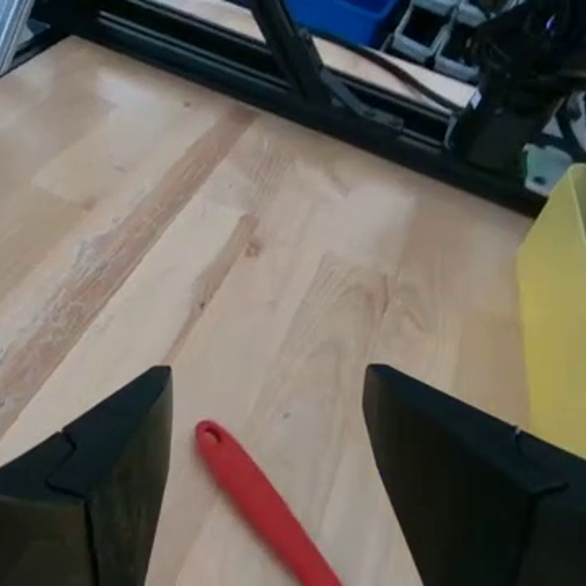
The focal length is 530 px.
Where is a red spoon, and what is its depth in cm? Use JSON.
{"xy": [254, 505], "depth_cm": 22.2}
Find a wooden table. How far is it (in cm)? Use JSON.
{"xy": [20, 244], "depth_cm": 30.1}
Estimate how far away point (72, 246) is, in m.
0.307
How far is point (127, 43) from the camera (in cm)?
44.8
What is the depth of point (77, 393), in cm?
24.9
